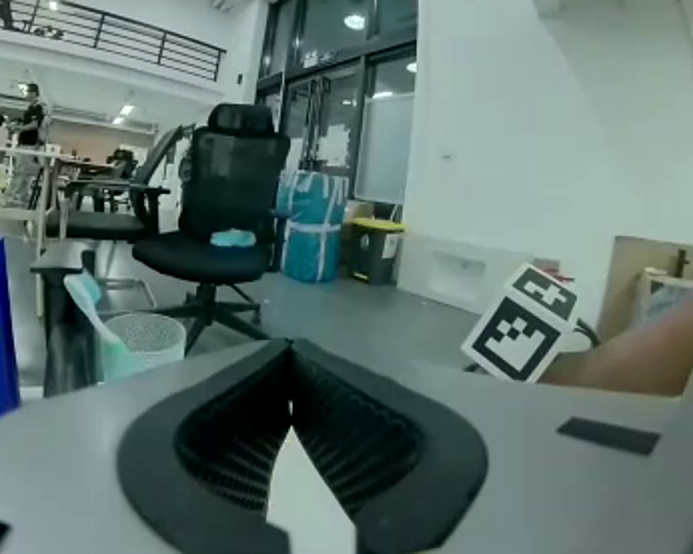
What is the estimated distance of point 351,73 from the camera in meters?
3.214

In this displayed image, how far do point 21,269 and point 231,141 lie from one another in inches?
60.82

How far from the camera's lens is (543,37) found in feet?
5.451

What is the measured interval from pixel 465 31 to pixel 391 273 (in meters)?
2.213

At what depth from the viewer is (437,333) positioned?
74.00 inches

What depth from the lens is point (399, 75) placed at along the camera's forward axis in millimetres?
2910

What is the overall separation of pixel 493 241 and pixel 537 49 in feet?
4.919

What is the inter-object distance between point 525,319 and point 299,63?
15.969ft

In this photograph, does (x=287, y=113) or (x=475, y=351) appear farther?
(x=287, y=113)

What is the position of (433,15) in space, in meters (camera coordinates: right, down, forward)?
(0.941, -2.328, 2.125)

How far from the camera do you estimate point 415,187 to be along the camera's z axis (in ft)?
8.594

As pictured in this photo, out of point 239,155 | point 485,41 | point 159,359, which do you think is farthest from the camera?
point 485,41

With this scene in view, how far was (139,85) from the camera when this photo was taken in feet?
11.426

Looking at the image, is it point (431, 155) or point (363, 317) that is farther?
point (431, 155)

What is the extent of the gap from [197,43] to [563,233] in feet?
20.589

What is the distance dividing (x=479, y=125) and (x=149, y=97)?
532.1cm

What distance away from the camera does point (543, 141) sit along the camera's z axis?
1.898 metres

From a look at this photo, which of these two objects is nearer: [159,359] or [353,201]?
[159,359]

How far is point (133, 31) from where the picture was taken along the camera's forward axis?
3161mm

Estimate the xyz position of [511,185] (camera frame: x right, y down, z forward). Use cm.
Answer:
(125.5, -62.2, 211.8)

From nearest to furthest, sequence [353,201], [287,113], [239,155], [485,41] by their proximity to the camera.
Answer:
1. [239,155]
2. [485,41]
3. [353,201]
4. [287,113]

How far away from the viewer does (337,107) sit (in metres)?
3.450

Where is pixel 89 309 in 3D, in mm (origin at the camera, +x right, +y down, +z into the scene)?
(-171, 33, 166)
